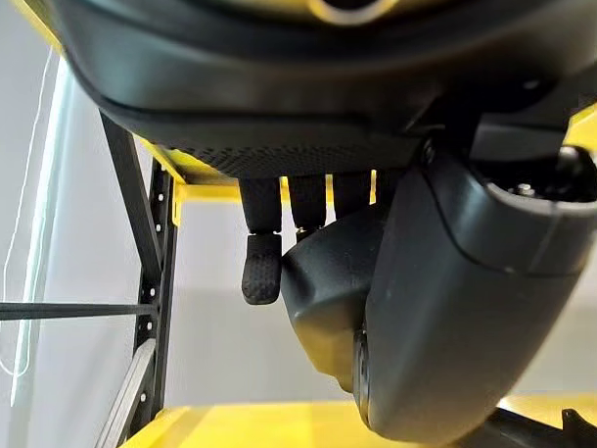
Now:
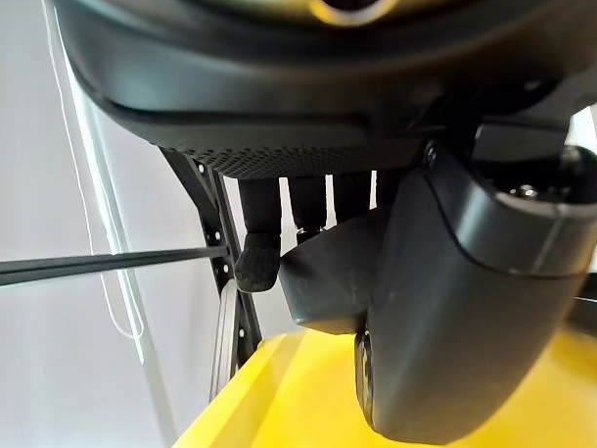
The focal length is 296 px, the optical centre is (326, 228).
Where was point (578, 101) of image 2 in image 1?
on the gripper
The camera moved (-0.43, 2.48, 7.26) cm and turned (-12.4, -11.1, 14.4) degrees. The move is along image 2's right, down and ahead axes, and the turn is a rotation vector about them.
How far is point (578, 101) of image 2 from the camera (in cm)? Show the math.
Same point in image 1: it moves with the camera, so can't triangulate
Estimated depth ≈ 5.2 cm
